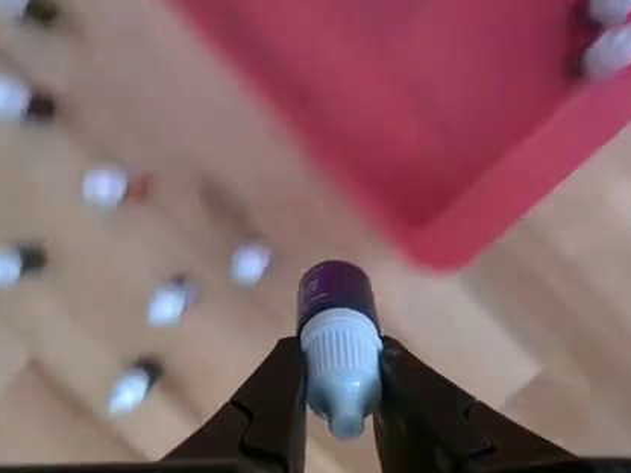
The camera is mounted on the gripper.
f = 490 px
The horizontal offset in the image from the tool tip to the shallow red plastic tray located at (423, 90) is 2.3 inches right.
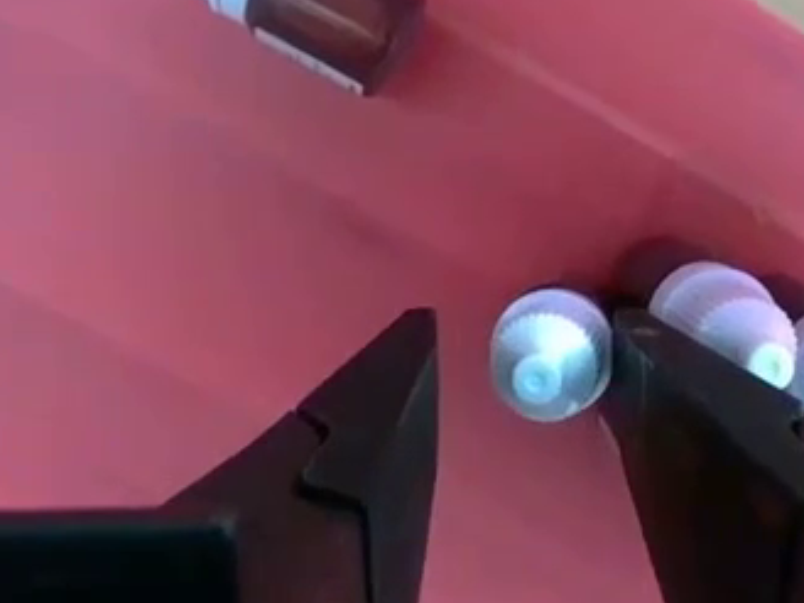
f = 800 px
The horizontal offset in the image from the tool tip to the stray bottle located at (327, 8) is 1.2 inches left.
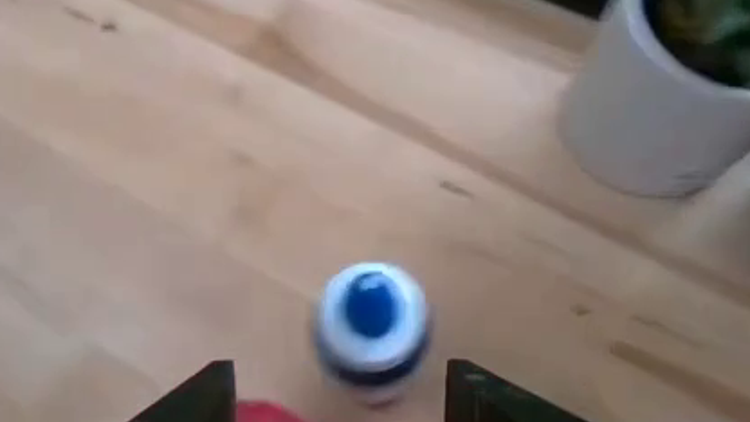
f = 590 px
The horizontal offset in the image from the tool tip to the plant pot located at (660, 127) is 4.6 inches right.
